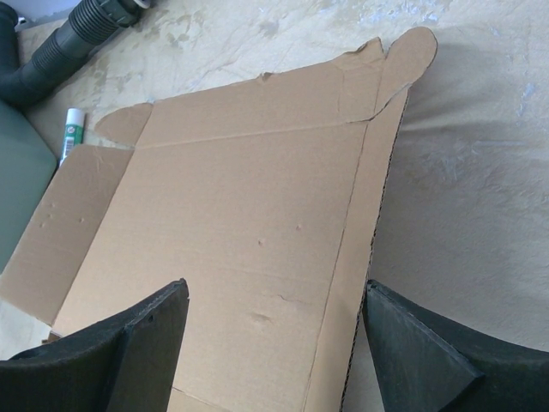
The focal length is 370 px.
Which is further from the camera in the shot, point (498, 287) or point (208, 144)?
point (208, 144)

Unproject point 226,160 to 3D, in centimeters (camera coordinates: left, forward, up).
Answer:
(3.8, 29.0, 3.6)

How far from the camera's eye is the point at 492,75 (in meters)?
0.214

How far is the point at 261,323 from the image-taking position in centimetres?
21.0

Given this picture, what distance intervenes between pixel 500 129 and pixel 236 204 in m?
0.169

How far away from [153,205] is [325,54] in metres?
0.185

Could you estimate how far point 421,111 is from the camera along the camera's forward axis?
234mm

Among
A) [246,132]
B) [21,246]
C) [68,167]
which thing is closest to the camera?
[246,132]

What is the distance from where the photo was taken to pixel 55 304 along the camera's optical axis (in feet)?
1.061

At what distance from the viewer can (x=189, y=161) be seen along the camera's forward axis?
315mm

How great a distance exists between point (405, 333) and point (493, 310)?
12.8 centimetres

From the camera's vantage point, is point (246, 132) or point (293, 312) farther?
point (246, 132)

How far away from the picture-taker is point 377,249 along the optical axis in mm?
231

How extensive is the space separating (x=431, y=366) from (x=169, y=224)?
24.6 cm

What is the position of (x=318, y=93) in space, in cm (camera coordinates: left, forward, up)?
(-3.2, 26.8, 8.1)

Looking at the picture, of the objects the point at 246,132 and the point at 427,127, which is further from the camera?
the point at 246,132

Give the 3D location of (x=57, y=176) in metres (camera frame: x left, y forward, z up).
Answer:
(0.208, 0.356, 0.028)

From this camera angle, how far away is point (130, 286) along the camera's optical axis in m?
0.285

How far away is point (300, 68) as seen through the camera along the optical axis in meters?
0.293

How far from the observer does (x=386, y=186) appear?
0.775ft

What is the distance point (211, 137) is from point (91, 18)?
27.1 cm

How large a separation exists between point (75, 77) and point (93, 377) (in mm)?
563

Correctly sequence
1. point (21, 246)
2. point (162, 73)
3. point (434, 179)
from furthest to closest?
point (162, 73), point (21, 246), point (434, 179)
